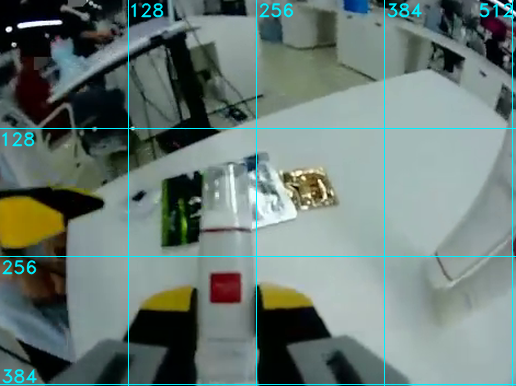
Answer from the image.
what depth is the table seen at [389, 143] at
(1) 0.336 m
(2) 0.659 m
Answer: 1
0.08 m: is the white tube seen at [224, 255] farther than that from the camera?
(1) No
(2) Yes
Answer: 2
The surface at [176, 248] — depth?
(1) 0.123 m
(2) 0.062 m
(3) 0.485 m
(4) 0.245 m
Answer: 4
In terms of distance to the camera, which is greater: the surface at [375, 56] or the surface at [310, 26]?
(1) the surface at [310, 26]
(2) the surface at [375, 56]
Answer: 1
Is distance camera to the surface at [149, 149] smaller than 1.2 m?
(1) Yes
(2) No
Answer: 2
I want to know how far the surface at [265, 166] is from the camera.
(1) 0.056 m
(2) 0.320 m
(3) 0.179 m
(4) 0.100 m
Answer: 2
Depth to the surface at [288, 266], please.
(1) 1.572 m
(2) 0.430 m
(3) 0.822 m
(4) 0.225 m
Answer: 4
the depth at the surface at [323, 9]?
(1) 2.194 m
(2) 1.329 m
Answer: 1
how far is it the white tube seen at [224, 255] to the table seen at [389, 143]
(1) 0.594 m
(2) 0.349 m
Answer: 2
